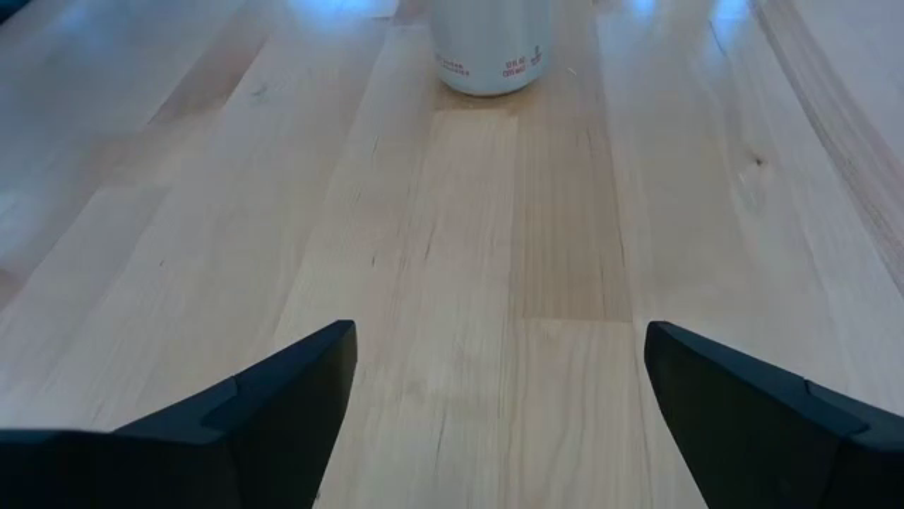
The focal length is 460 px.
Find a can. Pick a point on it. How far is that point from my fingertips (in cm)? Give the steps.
Where the fingertips would meet: pixel (498, 339), depth ≈ 11.0 cm
Can: pixel (490, 33), depth ≈ 23.3 cm
Forward = object depth − fingertip depth = 23.3 − 11.0 = 12.3 cm
Right of the fingertips ≈ 0.8 cm
Down from the fingertips ≈ -13.5 cm
Straight-line distance = √(forward² + right² + down²) = √(12.3² + 0.8² + (-13.5)²) = 18.3 cm
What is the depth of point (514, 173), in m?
0.222
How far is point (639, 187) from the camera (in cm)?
20.7
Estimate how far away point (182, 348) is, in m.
0.186
